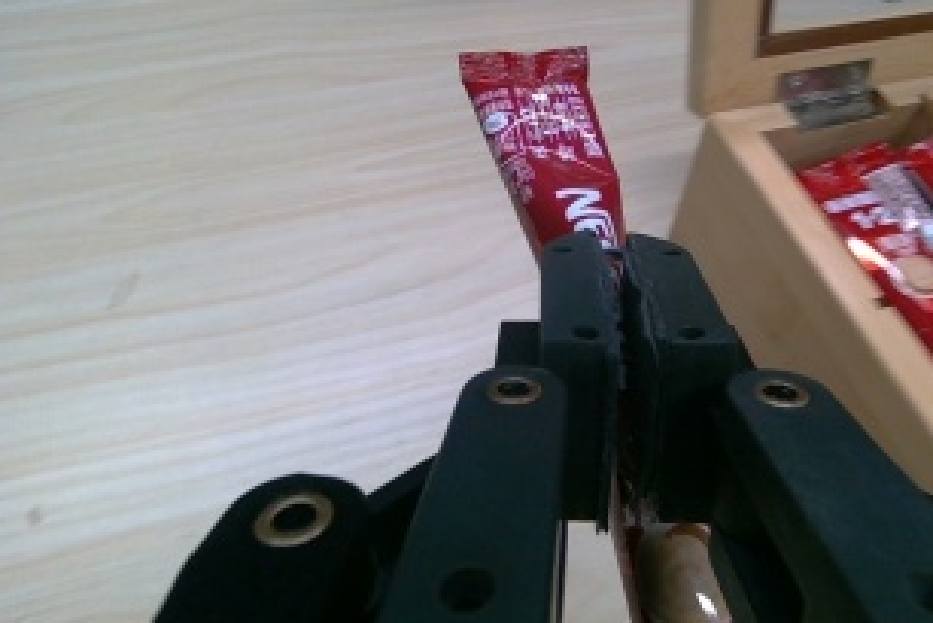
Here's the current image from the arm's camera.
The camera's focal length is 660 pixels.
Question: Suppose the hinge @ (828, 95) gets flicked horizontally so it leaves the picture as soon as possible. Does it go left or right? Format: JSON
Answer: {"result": "right"}

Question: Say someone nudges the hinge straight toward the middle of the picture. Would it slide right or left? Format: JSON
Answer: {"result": "left"}

